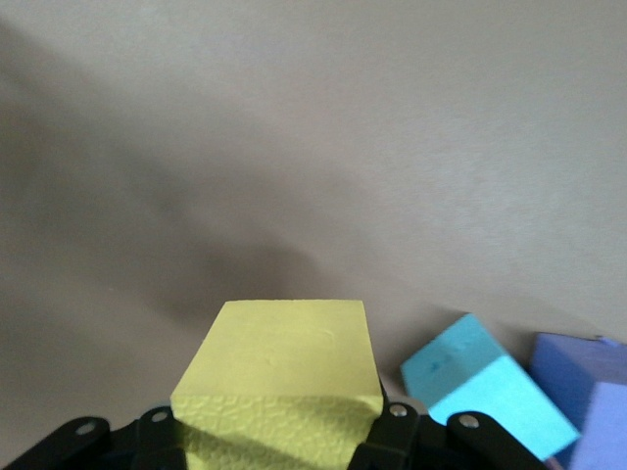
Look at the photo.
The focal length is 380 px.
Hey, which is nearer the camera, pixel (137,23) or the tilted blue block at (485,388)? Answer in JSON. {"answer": "tilted blue block at (485,388)"}
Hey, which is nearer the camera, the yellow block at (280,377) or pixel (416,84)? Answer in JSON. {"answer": "yellow block at (280,377)"}
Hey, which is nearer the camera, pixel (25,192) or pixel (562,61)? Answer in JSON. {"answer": "pixel (562,61)"}
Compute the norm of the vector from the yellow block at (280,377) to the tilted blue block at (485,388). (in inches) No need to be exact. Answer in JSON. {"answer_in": 5}
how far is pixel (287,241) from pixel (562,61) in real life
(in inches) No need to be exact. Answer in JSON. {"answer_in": 8}
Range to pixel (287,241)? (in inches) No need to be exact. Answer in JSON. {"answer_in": 10}
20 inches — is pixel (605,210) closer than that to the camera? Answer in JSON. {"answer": true}
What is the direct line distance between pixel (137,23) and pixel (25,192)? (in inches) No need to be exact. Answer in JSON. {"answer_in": 6}
